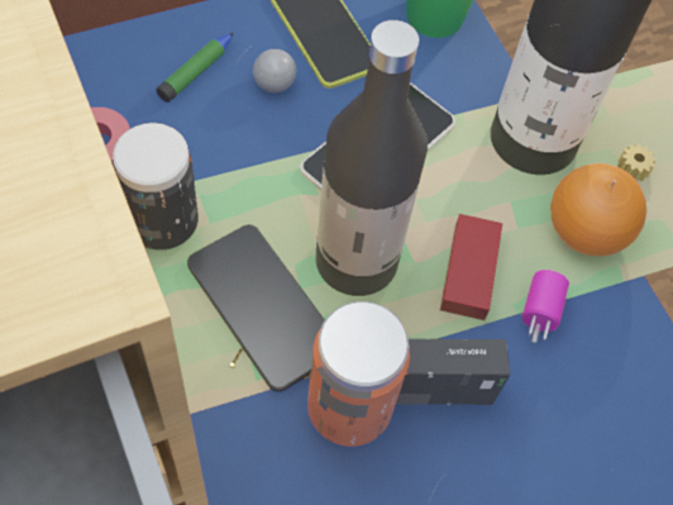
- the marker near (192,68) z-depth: 95.1 centimetres.
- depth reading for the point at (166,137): 79.5 centimetres.
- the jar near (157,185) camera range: 77.7 centimetres.
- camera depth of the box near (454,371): 76.0 centimetres.
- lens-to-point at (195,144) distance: 93.0 centimetres.
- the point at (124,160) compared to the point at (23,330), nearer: The point at (23,330).
